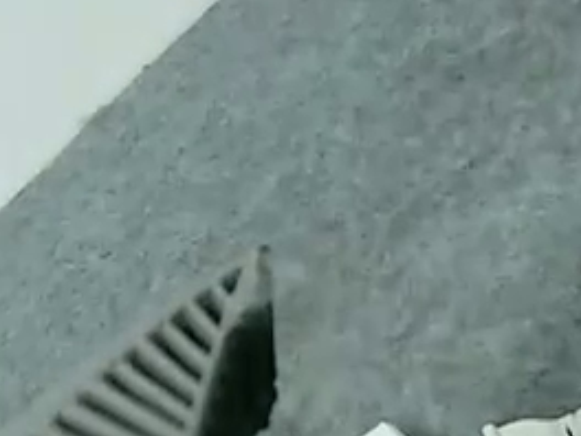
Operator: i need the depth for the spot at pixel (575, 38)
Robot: Around 40.5 centimeters.
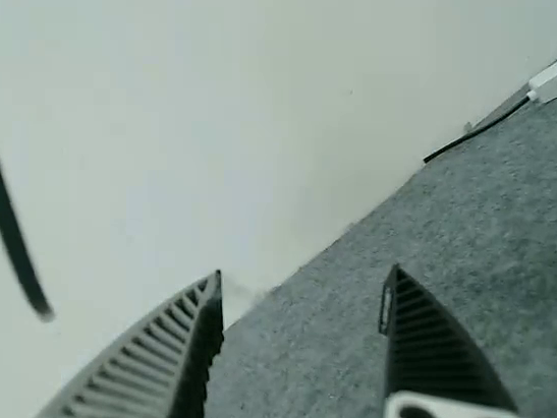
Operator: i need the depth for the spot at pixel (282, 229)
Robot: Around 50.2 centimeters.
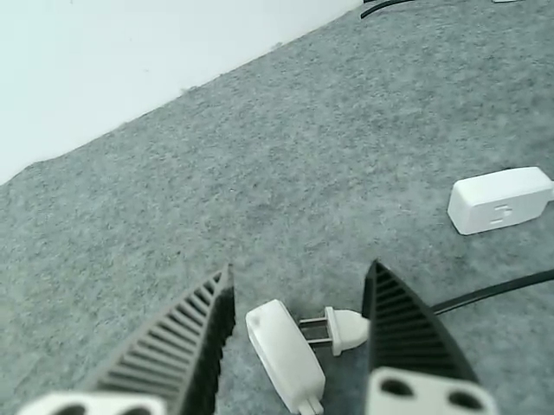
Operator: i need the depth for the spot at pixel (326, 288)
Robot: Around 23.3 centimeters.
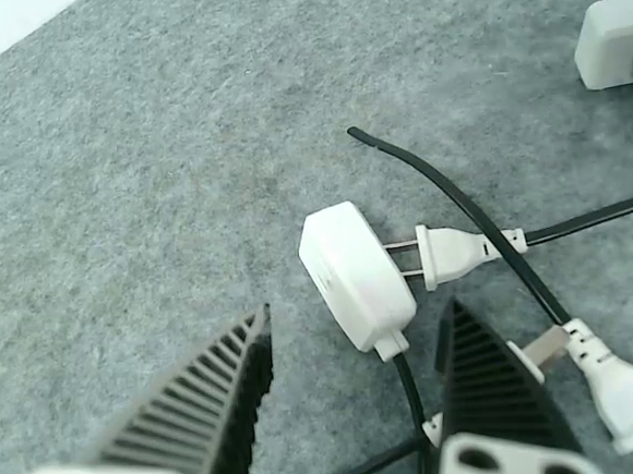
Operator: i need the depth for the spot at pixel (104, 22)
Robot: Around 35.0 centimeters.
